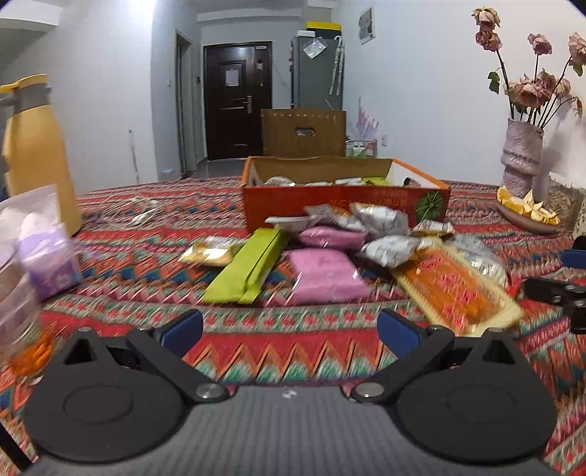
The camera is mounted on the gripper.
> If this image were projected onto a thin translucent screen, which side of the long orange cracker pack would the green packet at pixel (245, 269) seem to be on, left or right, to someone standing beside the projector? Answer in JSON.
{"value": "left"}
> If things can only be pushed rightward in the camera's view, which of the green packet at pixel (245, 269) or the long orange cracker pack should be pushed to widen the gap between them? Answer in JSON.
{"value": "the long orange cracker pack"}
